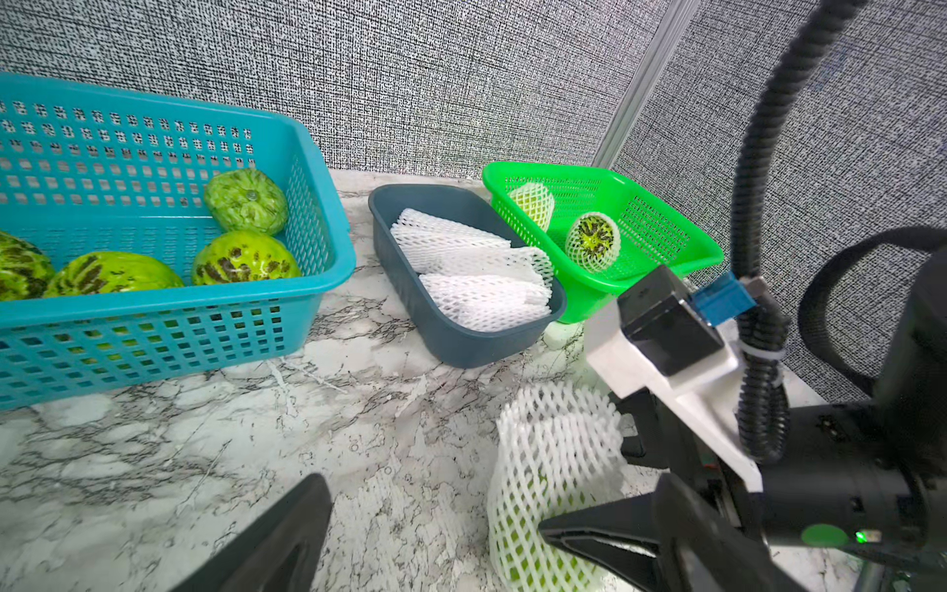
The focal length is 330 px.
end effector tip to the blue basket at <110, 159> distance: 43.2 cm
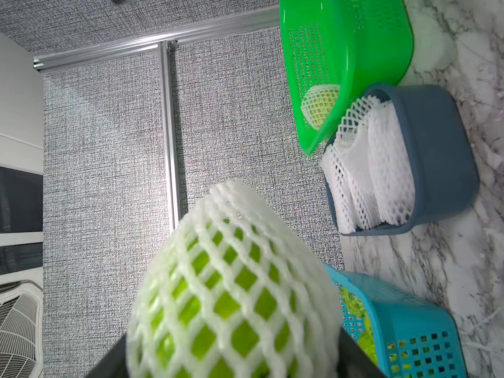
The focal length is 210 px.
end effector tip to the blue basket at <417, 341> distance: 25.9 cm
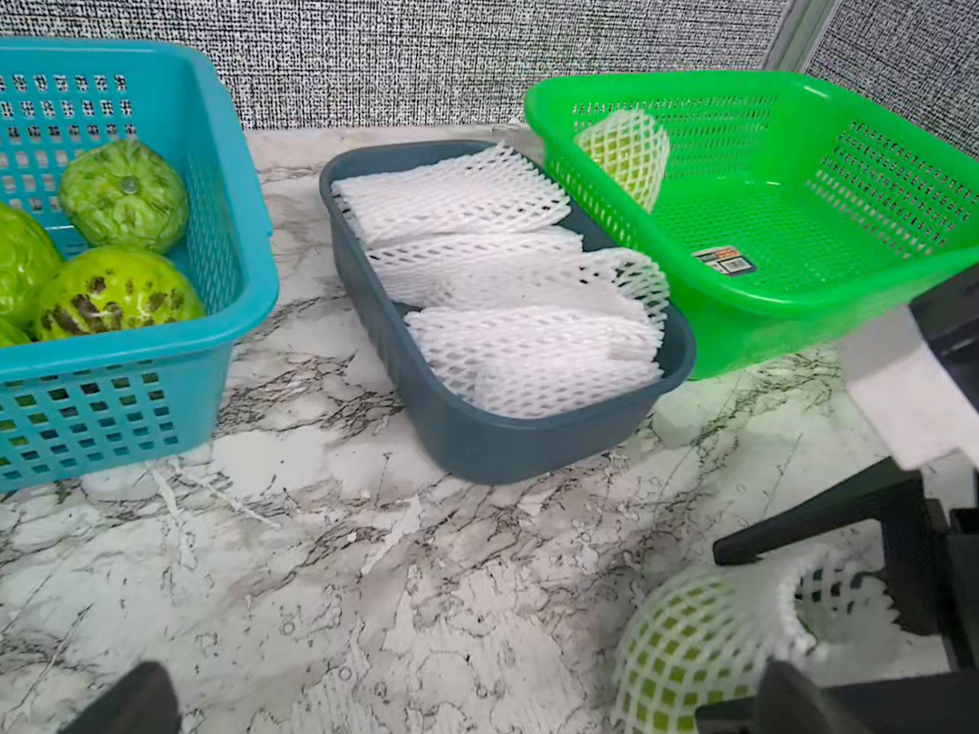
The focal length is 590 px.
end effector tip to the dark blue tray at <489, 449> distance: 18.5 cm
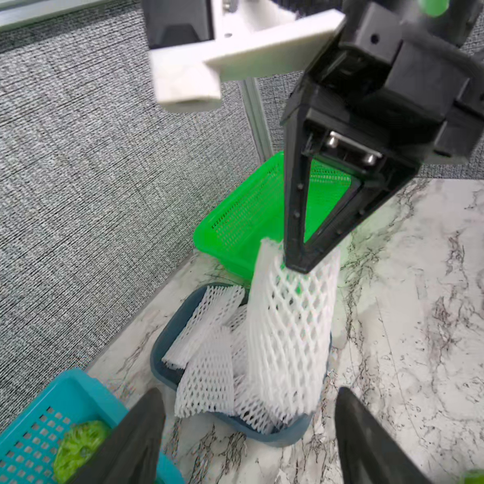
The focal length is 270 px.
end effector tip to the teal basket at <17, 461> distance: 40.7 cm
